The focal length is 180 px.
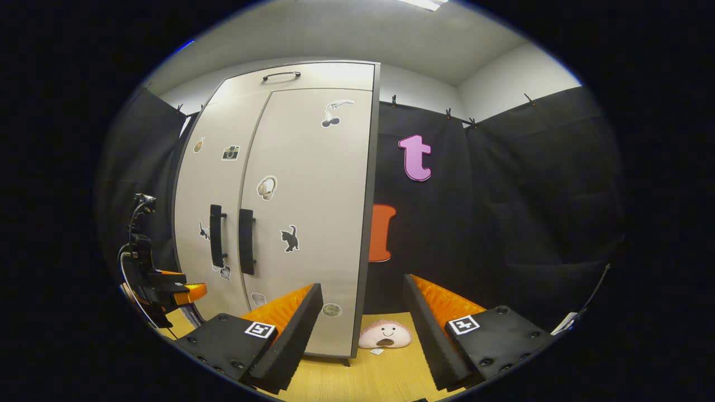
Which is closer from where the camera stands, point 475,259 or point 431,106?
point 475,259

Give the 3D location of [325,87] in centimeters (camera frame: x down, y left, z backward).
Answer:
(-38.0, 9.3, -39.5)

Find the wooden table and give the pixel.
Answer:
[385,374]

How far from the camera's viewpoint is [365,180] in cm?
38.6

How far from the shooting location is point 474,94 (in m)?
1.424

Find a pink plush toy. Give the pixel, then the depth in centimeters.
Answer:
[385, 335], 55.8 centimeters

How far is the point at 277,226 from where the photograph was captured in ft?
1.161

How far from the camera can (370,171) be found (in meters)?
0.389

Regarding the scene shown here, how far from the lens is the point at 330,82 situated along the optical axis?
400 mm

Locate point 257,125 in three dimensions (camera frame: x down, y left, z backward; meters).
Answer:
(-0.231, 0.258, -0.362)

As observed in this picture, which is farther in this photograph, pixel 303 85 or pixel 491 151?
pixel 491 151

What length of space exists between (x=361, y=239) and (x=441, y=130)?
104.1 cm

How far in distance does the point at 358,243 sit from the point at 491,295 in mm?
1023

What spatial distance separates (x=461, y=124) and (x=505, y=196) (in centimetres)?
66.2

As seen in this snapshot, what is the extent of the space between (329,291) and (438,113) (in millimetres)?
1335

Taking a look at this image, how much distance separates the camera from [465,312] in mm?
73

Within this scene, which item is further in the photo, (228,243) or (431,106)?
(431,106)

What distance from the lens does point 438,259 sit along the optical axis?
90.8 cm

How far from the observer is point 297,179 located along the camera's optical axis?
0.365 meters
